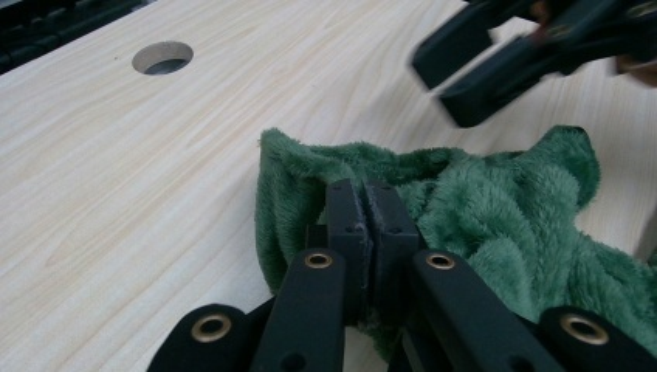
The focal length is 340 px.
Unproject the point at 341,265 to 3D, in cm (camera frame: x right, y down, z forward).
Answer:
(0.3, 1.6, 7.0)

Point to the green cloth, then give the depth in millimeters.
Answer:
[496, 216], 110 millimeters

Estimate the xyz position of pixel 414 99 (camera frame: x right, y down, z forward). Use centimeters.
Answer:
(6.7, -6.8, 26.4)

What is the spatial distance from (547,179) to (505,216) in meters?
0.027

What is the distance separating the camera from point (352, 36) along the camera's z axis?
12.38 inches

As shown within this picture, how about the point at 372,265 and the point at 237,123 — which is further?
the point at 237,123

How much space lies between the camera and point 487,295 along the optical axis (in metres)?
0.061

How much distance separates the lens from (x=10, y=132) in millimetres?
233

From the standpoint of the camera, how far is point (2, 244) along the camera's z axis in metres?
0.183

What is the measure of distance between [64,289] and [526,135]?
0.990 ft

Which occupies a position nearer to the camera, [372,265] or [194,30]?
[372,265]

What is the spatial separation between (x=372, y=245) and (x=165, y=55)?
30.3cm

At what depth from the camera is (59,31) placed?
4.916 feet

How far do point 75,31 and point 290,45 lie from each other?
1.706 metres

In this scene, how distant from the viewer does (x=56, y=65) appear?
0.279 metres

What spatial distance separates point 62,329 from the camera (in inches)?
6.23

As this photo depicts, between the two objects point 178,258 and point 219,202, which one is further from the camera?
point 219,202

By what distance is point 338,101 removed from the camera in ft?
0.851
